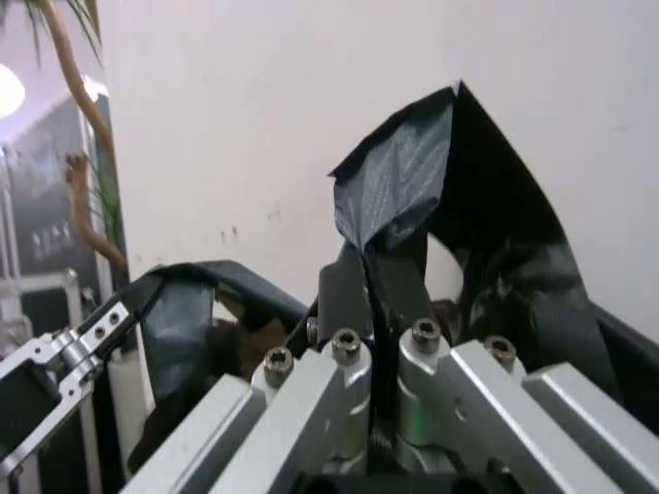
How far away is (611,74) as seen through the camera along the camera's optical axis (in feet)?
1.213

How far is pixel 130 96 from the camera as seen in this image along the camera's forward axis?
0.751 meters

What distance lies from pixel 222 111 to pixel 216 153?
0.198 ft

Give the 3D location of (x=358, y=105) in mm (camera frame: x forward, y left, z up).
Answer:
(510, -51, 163)

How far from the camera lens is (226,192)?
63.6 centimetres

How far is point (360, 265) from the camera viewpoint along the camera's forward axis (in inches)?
4.84

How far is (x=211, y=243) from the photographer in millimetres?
657

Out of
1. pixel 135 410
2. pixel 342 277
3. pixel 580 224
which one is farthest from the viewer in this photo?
pixel 135 410

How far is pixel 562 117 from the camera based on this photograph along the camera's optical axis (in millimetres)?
391

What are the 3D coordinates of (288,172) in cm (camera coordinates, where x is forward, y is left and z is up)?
(57.1, 6.2, 9.8)

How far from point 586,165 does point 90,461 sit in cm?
133.6

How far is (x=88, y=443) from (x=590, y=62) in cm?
135.8

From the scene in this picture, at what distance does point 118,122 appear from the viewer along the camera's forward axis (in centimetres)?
77.1

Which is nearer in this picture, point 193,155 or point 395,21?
point 395,21

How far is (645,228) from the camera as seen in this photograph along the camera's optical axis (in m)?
0.358

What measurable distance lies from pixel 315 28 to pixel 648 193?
463mm

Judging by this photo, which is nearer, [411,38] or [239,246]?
[411,38]

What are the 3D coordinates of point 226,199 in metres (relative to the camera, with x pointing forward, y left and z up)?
(0.637, 0.188, 0.071)

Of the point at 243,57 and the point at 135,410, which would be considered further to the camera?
the point at 135,410

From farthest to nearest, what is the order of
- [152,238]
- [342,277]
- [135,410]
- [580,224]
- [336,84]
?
[135,410] > [152,238] > [336,84] > [580,224] > [342,277]

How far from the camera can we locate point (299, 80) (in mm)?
557

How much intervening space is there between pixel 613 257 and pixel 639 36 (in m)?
0.180

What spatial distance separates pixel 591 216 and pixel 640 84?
0.370ft
